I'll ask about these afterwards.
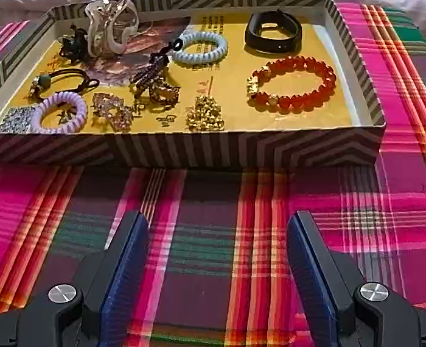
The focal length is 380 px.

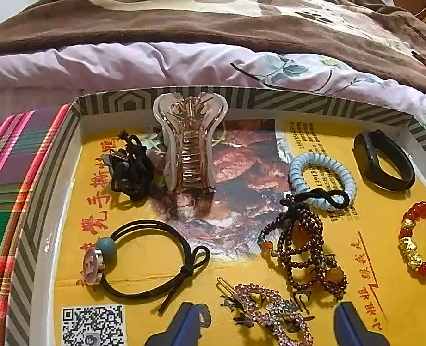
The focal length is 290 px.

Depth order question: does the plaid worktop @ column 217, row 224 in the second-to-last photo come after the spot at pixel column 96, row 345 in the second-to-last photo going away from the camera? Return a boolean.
True
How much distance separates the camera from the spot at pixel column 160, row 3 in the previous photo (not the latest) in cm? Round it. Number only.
39
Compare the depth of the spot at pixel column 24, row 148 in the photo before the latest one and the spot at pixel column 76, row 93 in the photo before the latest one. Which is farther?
spot at pixel column 76, row 93 in the photo before the latest one
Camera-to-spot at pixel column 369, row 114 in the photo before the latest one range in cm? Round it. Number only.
24
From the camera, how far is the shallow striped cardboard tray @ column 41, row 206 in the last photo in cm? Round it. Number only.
15
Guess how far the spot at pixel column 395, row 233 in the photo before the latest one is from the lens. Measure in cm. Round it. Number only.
20
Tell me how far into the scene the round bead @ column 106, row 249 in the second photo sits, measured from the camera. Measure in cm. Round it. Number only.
14
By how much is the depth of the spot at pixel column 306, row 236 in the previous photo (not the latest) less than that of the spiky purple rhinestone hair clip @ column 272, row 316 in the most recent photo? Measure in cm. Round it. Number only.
2
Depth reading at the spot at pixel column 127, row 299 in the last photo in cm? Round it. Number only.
13
